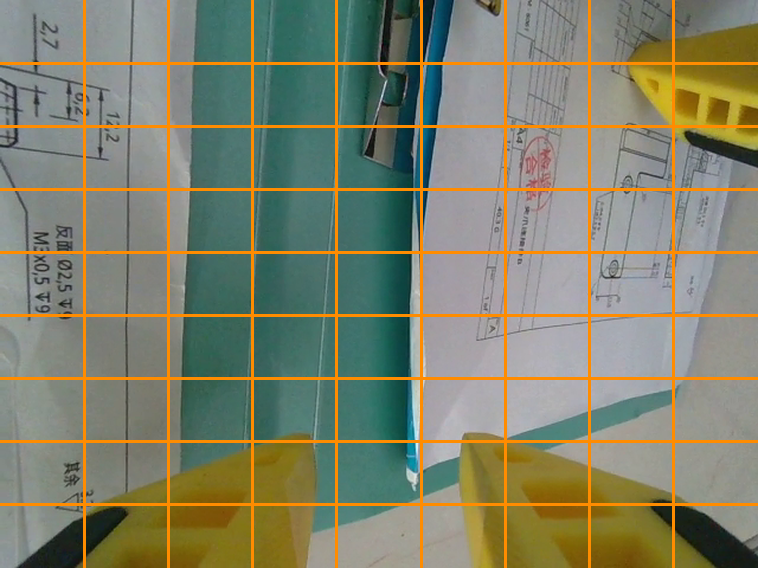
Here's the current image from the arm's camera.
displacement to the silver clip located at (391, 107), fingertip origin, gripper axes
Go 1 millimeter to the right, 61 millimeters up and 61 millimeters forward.
